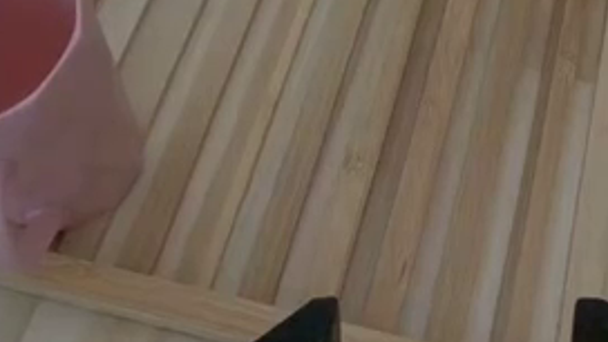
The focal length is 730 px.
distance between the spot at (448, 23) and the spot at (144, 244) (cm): 18.2
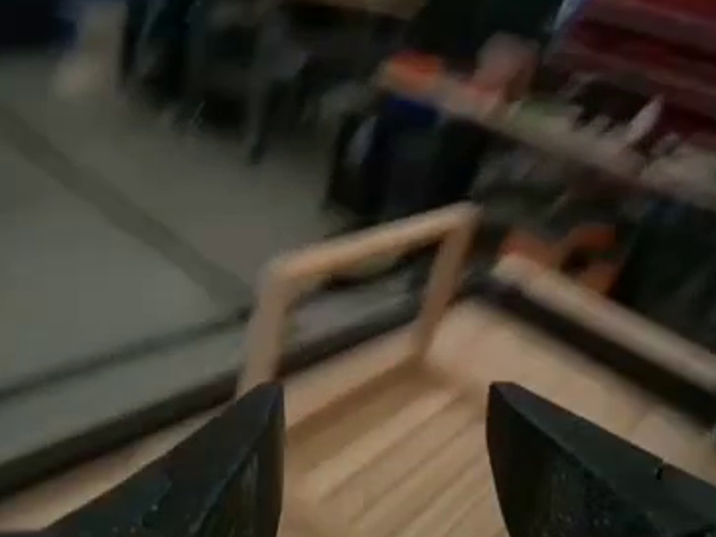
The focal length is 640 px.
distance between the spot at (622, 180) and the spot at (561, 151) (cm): 33.8
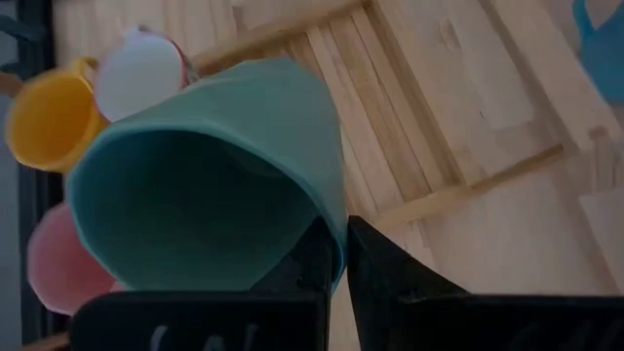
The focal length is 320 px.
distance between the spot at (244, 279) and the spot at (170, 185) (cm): 5.3
